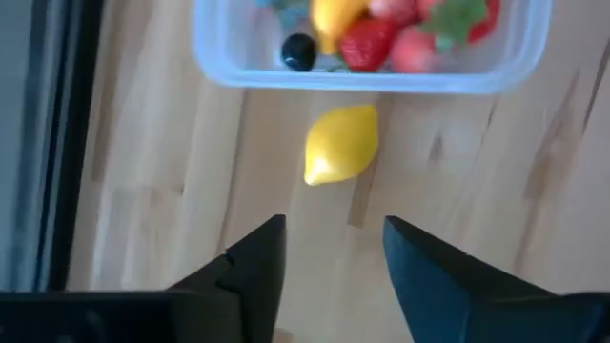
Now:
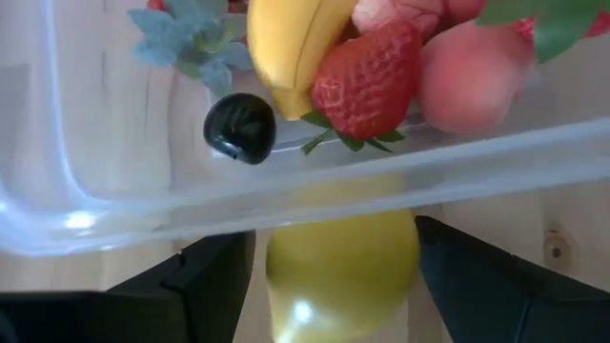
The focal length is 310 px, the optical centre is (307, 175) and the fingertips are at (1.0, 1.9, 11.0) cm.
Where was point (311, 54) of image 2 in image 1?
[344, 22]
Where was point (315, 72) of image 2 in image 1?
[343, 32]
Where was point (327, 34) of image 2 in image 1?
[354, 13]
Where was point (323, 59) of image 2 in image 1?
[349, 26]
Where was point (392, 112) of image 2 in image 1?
[376, 60]
